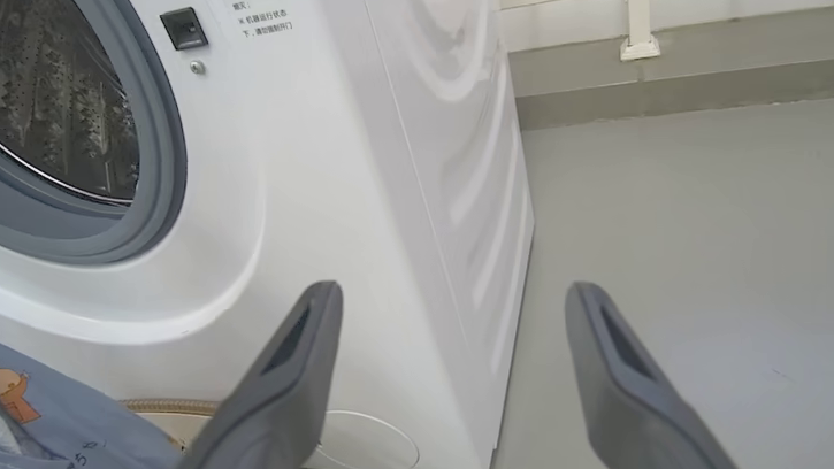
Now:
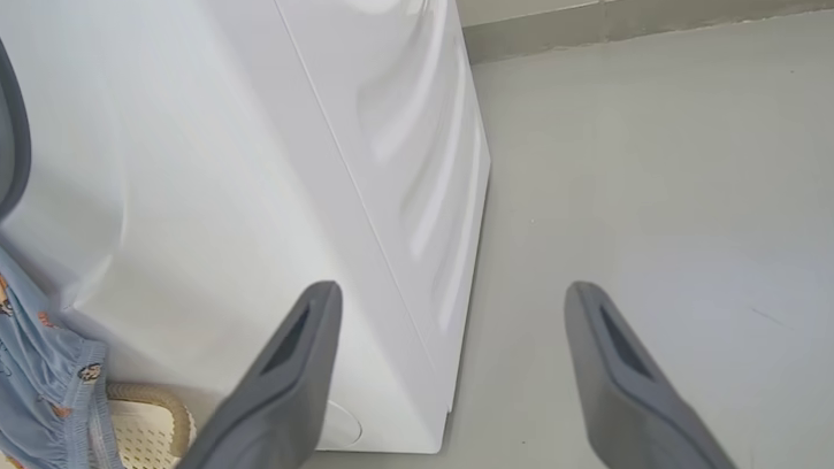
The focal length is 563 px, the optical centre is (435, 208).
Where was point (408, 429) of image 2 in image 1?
[462, 460]
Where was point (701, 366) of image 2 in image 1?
[726, 421]
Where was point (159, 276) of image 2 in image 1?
[272, 310]
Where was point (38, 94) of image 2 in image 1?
[201, 162]
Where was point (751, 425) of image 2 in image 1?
out of view
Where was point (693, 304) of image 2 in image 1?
[720, 364]
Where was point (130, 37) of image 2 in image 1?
[293, 129]
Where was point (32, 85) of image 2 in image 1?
[198, 154]
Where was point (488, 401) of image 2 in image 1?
[530, 442]
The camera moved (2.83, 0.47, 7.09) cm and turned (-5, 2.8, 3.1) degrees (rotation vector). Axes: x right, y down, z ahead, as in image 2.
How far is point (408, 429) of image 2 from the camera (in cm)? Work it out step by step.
In image 1: (462, 460)
Lens distortion: small
With the camera's turn undone = (462, 460) rotated by (5, -2.8, -3.1) degrees = (446, 402)
Disparity in x = 446 − 408 = 38 px
Pixels from centre = 446 − 435 = 11 px
Depth = (focal length × move right − pixels from centre × move ahead) ÷ disparity = (563 × 2.83 − 11 × 7.09) ÷ 38 = (1593.29 − 77.99) ÷ 38 = 1515.3 ÷ 38 = 39.9 cm
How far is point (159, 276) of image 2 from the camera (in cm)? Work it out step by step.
In image 1: (272, 310)
Lens distortion: small
With the camera's turn undone = (272, 310) rotated by (5, -2.8, -3.1) degrees = (248, 270)
Disparity in x = 248 − 159 = 89 px
Pixels from centre = 248 − 435 = -187 px
Depth = (focal length × move right − pixels from centre × move ahead) ÷ disparity = (563 × 2.83 − (-187) × 7.09) ÷ 89 = (1593.29 − (-1325.83)) ÷ 89 = 2919.12 ÷ 89 = 32.8 cm
